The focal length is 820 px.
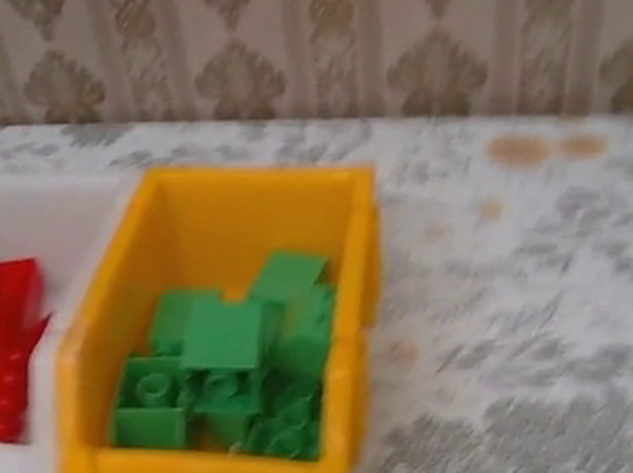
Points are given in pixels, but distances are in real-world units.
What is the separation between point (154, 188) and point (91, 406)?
0.128 m

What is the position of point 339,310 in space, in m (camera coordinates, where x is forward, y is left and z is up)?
(0.335, -0.009, -0.030)

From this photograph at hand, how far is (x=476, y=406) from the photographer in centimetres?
38.7

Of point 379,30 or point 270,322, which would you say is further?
point 379,30

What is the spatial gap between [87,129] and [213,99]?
0.103 meters

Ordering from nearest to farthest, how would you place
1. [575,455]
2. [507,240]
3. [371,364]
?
1. [575,455]
2. [371,364]
3. [507,240]

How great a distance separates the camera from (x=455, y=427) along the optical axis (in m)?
0.379

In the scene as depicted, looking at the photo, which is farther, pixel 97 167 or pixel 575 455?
pixel 97 167

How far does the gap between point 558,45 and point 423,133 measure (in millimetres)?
103

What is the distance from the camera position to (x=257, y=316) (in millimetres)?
351

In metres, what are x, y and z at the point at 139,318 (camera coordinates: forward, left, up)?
(0.387, 0.085, -0.039)

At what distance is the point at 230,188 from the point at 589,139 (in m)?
0.263

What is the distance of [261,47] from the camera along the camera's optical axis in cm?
59.9

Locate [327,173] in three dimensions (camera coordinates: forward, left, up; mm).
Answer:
(413, -5, 30)

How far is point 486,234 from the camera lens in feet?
1.607

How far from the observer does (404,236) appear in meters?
0.495

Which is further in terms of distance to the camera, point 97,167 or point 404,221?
point 97,167

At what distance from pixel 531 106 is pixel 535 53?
3.9cm

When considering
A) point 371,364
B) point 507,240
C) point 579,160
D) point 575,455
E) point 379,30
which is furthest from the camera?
point 379,30

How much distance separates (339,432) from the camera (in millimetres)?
306

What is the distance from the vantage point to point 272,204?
42.2cm

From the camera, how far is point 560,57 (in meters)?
0.577

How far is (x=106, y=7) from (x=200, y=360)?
354 millimetres
